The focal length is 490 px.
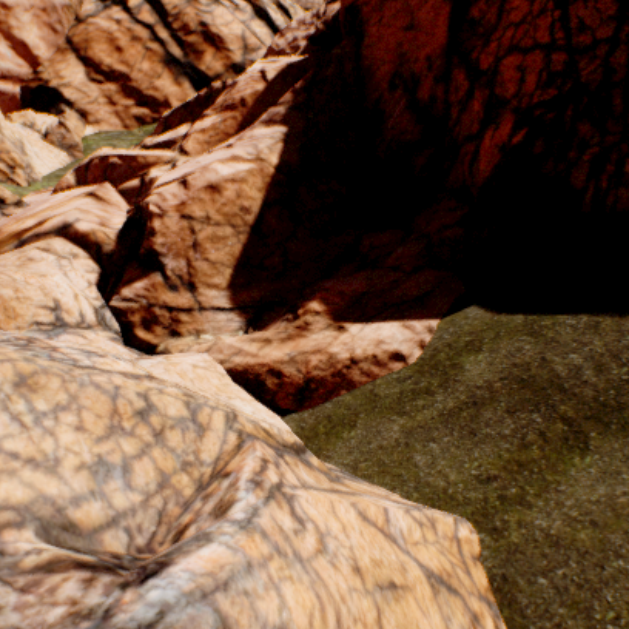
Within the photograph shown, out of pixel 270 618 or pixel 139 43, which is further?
pixel 139 43

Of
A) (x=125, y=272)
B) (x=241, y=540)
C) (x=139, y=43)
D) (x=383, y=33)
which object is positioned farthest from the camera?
(x=139, y=43)

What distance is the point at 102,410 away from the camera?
4913 millimetres

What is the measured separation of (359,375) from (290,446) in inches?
206

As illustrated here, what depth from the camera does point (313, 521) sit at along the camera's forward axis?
488cm

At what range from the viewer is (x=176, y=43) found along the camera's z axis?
3872cm

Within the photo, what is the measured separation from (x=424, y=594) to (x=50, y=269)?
12645mm

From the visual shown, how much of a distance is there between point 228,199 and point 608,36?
11049mm

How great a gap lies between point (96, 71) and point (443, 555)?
4129 cm

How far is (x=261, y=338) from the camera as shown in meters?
12.9

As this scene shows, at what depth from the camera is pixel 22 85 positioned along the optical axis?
116ft

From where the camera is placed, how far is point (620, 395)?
30.7 feet

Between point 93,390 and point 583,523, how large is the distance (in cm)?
760

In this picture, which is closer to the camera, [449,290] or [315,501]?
[315,501]

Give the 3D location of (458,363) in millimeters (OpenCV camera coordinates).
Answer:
(3145, 1142, 11207)

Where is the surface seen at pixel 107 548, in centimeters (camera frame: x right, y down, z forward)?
(-184, 207, 404)

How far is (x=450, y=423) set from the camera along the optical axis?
10.1 m

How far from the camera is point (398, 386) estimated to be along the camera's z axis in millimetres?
11293

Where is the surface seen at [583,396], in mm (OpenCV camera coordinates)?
(4988, 1607, 9608)

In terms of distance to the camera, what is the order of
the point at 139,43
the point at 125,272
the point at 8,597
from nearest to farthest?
the point at 8,597 → the point at 125,272 → the point at 139,43

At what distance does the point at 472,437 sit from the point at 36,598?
8.38 meters

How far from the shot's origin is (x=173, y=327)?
45.6 ft

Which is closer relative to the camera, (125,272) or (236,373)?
(236,373)
